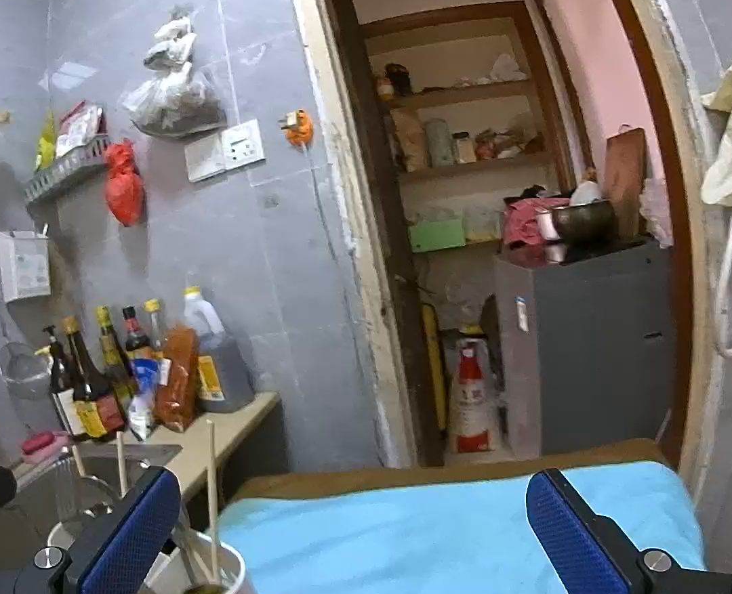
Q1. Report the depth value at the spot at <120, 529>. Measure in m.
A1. 0.069 meters

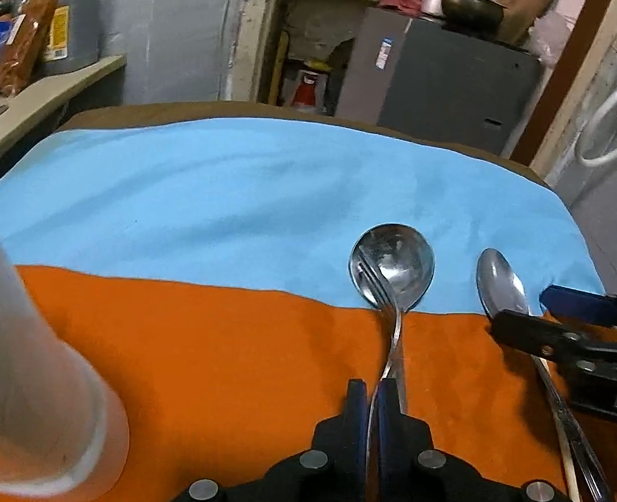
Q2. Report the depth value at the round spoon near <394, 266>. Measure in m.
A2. 0.175 meters

